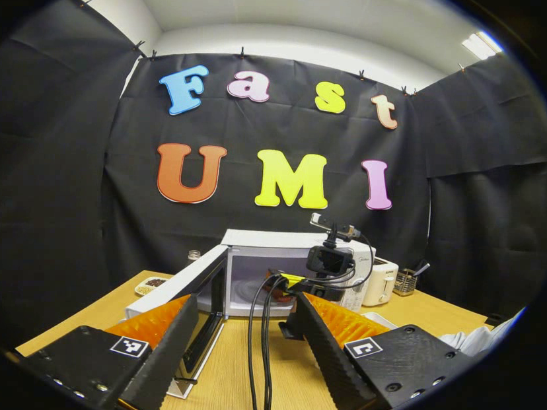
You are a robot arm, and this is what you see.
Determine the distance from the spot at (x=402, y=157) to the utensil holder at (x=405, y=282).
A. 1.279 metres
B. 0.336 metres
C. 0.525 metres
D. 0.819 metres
D. 0.819 metres
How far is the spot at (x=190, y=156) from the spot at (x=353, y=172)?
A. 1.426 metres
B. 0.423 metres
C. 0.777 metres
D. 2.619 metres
C. 0.777 metres
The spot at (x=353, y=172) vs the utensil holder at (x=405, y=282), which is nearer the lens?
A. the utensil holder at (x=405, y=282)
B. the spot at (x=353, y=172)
A. the utensil holder at (x=405, y=282)
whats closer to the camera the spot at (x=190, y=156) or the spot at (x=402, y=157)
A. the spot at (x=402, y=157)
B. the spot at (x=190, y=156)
B. the spot at (x=190, y=156)
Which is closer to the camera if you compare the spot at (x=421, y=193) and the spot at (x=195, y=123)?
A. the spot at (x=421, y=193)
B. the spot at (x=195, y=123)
B. the spot at (x=195, y=123)
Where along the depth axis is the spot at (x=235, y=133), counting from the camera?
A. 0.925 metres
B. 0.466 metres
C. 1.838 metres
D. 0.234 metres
A. 0.925 metres
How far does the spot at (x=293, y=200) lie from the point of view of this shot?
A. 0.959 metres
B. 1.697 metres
A. 0.959 metres
